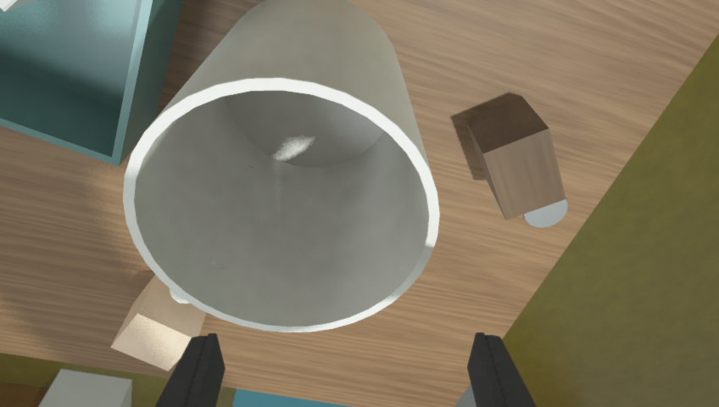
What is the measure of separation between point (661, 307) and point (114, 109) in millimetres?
1865

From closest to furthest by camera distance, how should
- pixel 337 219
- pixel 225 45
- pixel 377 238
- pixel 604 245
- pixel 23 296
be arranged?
pixel 225 45 < pixel 377 238 < pixel 337 219 < pixel 23 296 < pixel 604 245

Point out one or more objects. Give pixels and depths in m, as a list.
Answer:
- mug [287,175]: 0.240 m
- coin [547,214]: 0.275 m
- cube [158,326]: 0.271 m
- block [516,157]: 0.211 m

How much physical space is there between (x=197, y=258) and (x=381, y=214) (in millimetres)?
74

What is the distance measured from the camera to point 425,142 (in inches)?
9.79

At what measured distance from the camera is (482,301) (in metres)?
0.32

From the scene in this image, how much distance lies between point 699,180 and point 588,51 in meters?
1.39

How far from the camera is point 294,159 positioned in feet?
0.81

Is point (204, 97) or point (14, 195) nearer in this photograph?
point (204, 97)

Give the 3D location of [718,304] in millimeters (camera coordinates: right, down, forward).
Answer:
(1257, 355, 1610)

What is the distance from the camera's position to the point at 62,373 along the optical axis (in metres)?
1.72

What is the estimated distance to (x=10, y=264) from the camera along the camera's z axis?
0.29m

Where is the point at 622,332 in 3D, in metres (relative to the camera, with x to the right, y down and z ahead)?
(0.964, 0.473, 1.684)

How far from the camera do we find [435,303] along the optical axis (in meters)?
0.32

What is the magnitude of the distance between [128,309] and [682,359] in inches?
82.63

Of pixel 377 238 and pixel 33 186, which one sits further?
pixel 33 186

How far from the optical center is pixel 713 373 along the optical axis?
183.4 cm

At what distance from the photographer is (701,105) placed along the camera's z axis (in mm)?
1187
